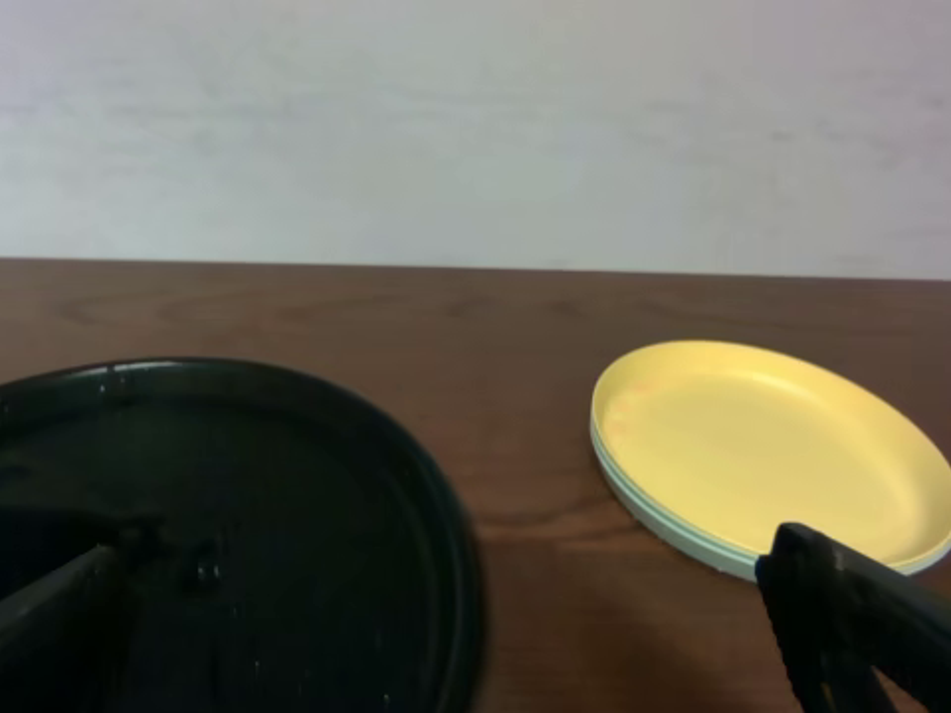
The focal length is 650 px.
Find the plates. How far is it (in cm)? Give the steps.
Pixel: (771, 456)
Edge pixels: (599, 460), (946, 460)
Span in the image = 946 - 599 = 347 px
Real span ~ 18.2 cm
Depth = focal length * real span / span in the image = 650 * 18.2 / 347 = 34.1 cm
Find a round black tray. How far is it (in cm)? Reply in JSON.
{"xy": [298, 535], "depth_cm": 31.7}
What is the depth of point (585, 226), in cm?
58.9
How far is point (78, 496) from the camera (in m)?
0.34
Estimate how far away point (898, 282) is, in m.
0.59
